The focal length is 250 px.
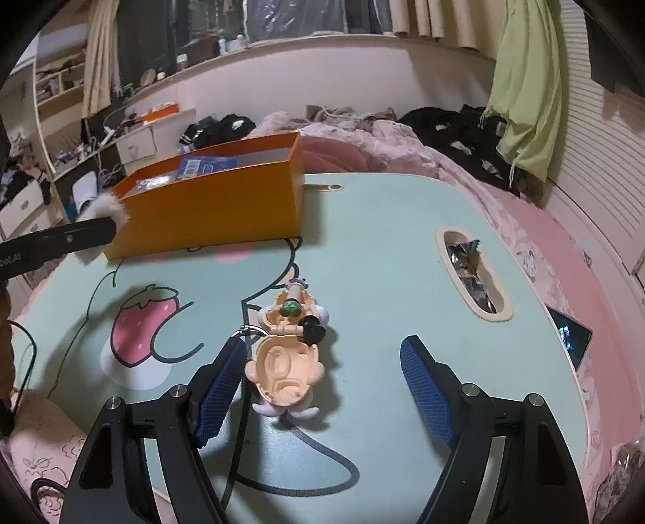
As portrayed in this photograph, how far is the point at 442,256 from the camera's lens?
6.94 inches

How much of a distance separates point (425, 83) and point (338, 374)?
1374mm

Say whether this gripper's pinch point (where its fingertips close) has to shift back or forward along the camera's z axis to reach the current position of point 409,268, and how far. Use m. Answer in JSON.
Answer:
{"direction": "forward", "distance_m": 0.041}

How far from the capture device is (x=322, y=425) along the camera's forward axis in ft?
0.316

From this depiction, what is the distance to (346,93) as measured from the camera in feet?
3.389

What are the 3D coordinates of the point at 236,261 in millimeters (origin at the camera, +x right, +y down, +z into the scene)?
(-69, -10, 189)

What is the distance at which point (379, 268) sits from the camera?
17.2 cm

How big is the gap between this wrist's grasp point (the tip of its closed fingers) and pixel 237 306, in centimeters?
6.3

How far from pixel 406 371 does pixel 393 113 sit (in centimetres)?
126.0

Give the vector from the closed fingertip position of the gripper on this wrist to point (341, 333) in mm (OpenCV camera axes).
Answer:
(9, -4, 5)

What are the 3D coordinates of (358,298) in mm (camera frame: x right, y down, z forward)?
(22, 15, 152)

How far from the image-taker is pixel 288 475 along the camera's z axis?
78 millimetres

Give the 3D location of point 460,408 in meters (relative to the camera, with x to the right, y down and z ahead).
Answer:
(0.044, 0.042, 0.061)

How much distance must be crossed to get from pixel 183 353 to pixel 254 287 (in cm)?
6.6

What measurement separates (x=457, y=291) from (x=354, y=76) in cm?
130.2

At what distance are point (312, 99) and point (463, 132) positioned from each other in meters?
0.787

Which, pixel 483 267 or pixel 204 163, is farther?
pixel 204 163

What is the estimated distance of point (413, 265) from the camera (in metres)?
0.172

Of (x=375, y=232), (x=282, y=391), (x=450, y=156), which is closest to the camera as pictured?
(x=282, y=391)

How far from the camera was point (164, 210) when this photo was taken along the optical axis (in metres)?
0.171

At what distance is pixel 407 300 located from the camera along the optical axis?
148 millimetres

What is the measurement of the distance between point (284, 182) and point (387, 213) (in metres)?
0.111

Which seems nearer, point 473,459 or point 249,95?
point 473,459

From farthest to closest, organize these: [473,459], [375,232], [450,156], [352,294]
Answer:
[450,156] → [375,232] → [352,294] → [473,459]

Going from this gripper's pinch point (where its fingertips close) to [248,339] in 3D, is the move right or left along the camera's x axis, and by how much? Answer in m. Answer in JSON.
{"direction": "left", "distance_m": 0.043}

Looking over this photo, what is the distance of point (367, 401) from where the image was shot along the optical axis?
0.104 metres

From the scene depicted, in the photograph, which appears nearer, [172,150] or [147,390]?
[147,390]
